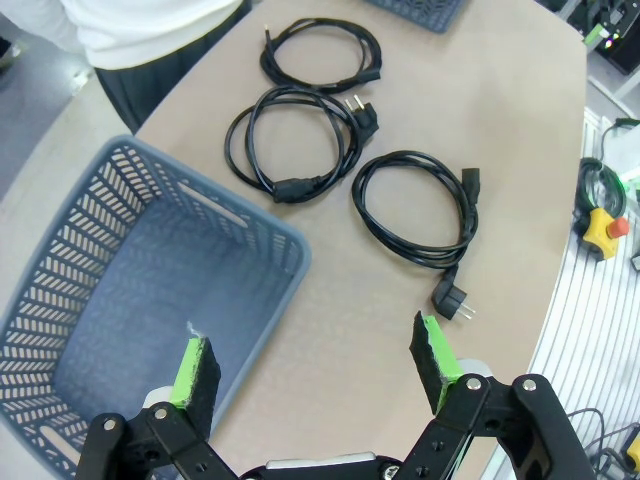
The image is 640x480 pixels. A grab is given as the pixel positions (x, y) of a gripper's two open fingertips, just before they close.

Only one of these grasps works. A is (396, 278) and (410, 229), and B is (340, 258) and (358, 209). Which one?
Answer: A

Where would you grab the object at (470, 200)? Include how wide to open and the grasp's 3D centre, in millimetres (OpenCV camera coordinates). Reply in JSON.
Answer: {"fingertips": [[410, 278], [422, 237]], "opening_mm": 52, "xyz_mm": [110, 14, 413]}

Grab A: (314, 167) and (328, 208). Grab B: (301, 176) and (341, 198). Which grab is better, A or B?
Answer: A

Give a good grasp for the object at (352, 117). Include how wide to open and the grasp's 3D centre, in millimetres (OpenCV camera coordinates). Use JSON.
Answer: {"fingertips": [[328, 145], [365, 155]], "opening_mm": 47, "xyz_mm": [31, -119, 441]}

